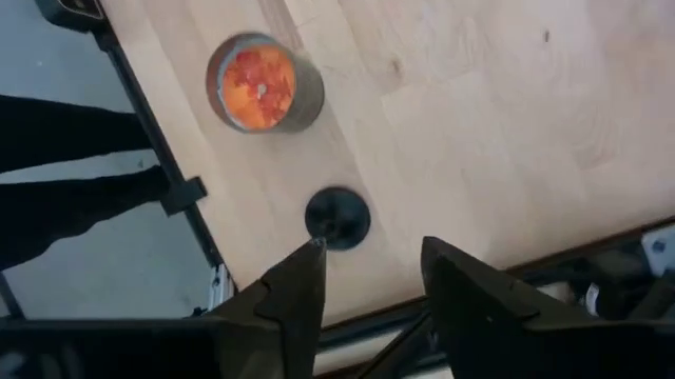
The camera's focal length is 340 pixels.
**Question:** What gripper opening do I need for the orange-filled jar?
**Answer:** 74 mm

**Question:** Along whichever side is longest, how long is the orange-filled jar?
**Answer:** 104 mm

